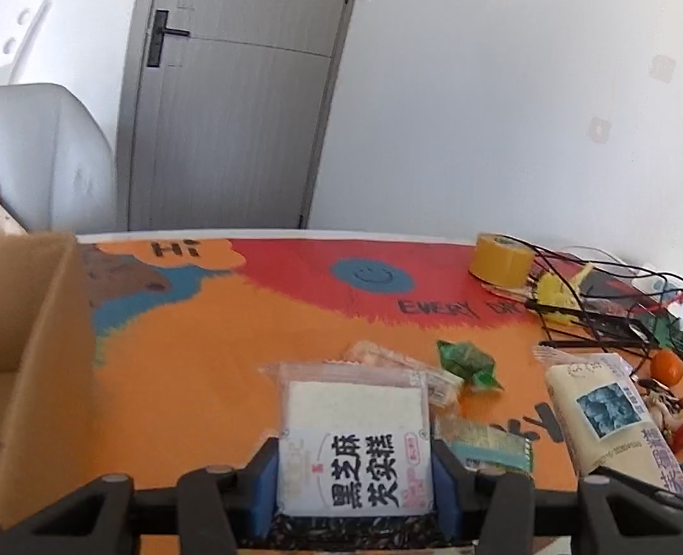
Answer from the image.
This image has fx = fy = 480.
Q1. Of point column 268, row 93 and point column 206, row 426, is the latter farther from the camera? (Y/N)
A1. N

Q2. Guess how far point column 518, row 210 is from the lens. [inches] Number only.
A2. 41.9

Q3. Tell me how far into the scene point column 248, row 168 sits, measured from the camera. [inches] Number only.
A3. 78.1

